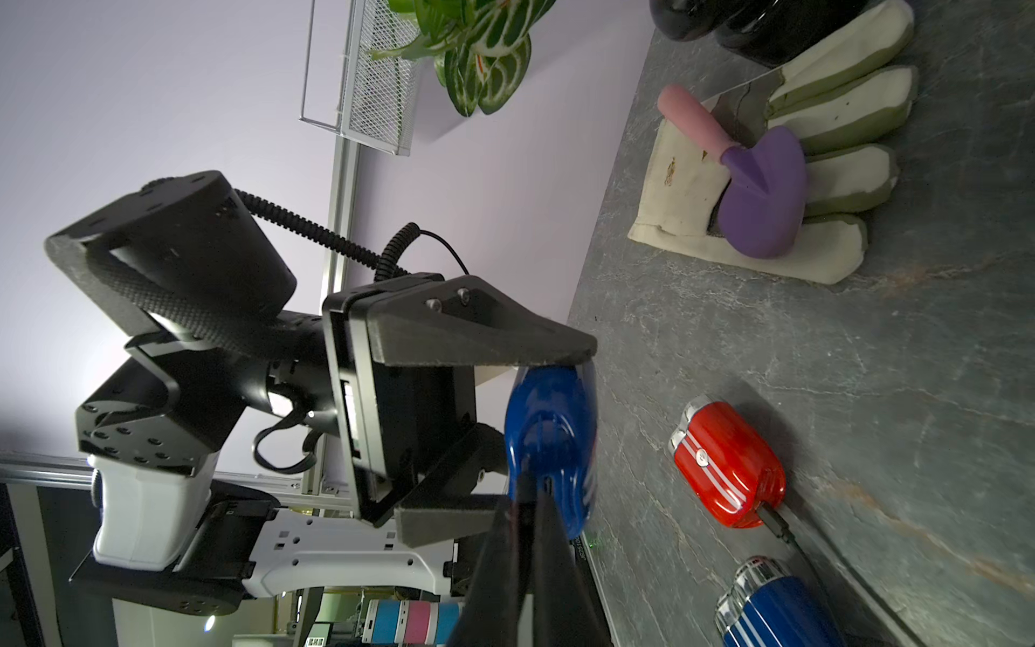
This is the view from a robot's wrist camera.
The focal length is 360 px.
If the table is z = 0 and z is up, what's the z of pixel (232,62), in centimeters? 53.8cm.
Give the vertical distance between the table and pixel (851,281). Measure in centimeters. 0.0cm.
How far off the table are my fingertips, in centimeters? 17.9cm.
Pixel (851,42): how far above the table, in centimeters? 1.6cm.
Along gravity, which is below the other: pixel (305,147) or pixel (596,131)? Pixel (596,131).
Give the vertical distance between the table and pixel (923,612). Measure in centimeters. 0.0cm.
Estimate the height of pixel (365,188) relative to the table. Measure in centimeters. 35.1cm.
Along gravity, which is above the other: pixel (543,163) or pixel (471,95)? Pixel (471,95).
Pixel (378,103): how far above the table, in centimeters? 32.6cm.
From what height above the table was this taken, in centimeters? 20.9cm.
